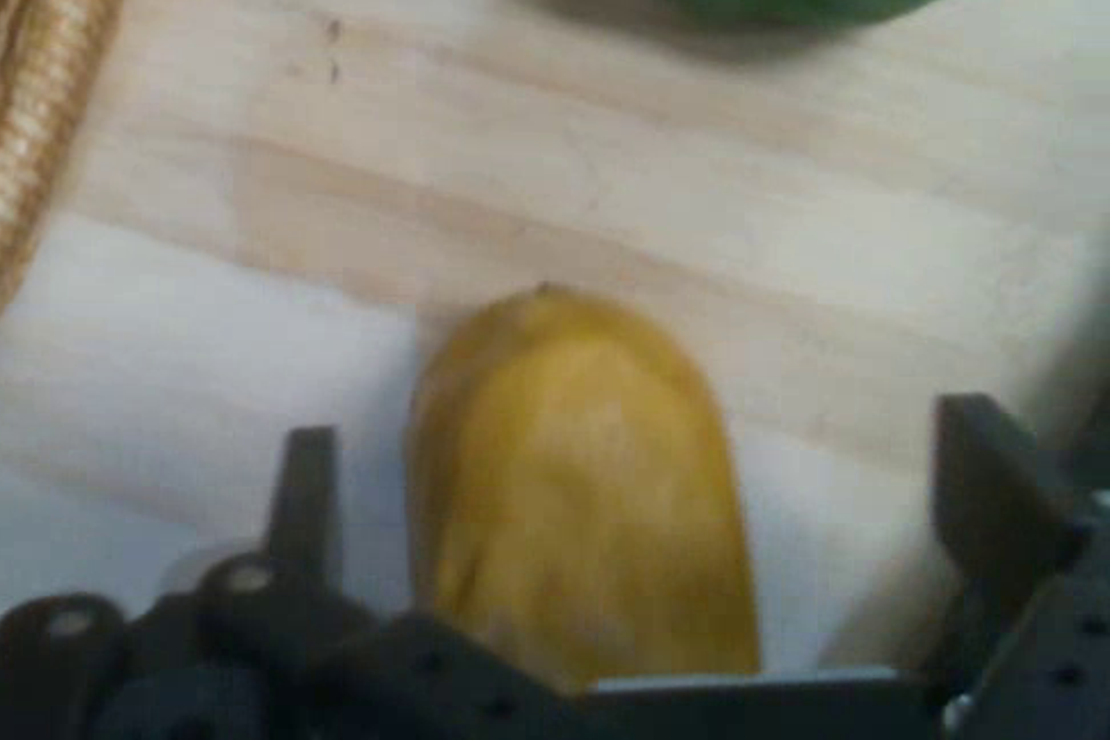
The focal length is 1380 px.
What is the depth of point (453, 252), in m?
0.256
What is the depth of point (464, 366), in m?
0.222
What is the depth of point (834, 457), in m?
0.247
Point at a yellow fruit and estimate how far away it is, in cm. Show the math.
Pixel: (574, 503)
Edges: (410, 503), (732, 469)
Size in the image = √((732 − 410)² + (503 − 469)²) = 324 px
True size ≈ 4.9 cm
Distance from the camera = focal length × true size ÷ size in the image = 1380 × 4.9 ÷ 324 = 20.9 cm
